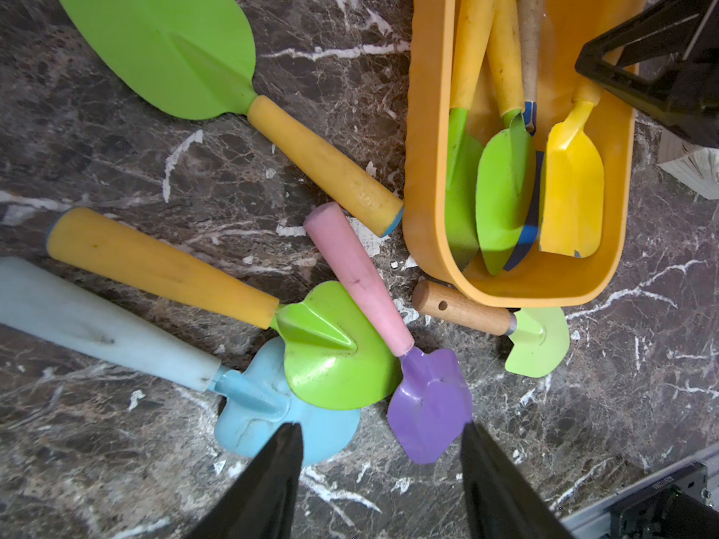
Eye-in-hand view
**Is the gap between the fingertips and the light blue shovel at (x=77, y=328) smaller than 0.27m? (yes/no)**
Yes

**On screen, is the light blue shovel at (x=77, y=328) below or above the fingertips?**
Above

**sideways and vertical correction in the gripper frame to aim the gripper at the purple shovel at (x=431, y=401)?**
Right: 0.036m, down: 0.086m

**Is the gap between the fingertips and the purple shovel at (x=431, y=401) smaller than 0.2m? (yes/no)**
Yes

